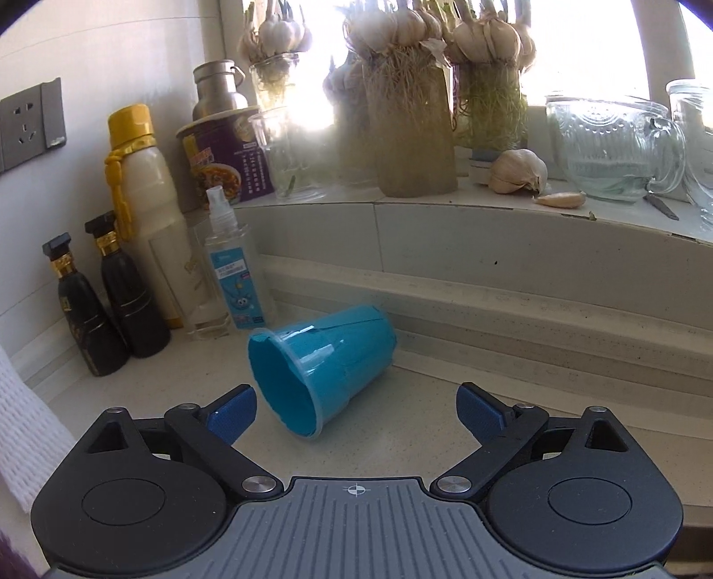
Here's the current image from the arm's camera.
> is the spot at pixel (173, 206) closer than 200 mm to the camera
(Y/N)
N
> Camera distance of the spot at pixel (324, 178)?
~279 mm
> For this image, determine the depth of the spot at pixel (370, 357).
~197 mm
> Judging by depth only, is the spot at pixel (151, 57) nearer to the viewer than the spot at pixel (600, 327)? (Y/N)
N
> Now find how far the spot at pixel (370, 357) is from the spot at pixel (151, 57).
~442 mm
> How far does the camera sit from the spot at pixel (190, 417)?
~80 mm
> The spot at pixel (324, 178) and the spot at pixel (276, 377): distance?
~177 mm
